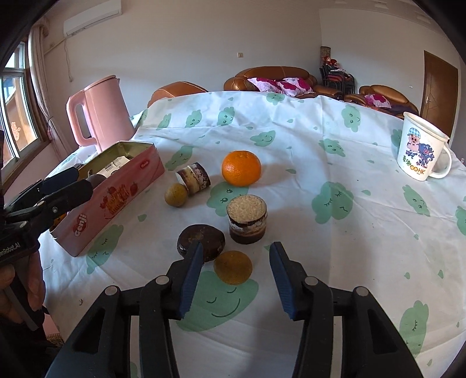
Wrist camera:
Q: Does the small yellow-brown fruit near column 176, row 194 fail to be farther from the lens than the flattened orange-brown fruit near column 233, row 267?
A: no
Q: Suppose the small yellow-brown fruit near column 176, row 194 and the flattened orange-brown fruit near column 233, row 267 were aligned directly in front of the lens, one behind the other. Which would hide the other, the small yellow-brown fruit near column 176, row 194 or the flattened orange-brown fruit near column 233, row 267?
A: the flattened orange-brown fruit
